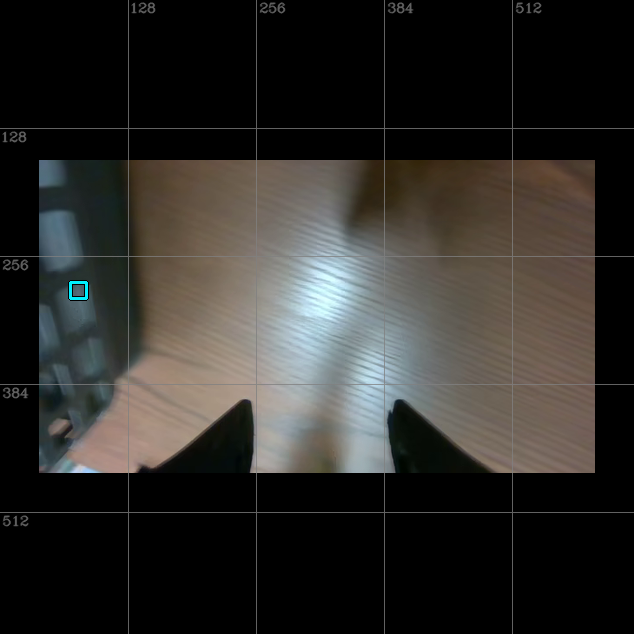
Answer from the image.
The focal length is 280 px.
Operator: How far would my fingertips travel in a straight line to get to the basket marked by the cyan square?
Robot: 5.3 inches.
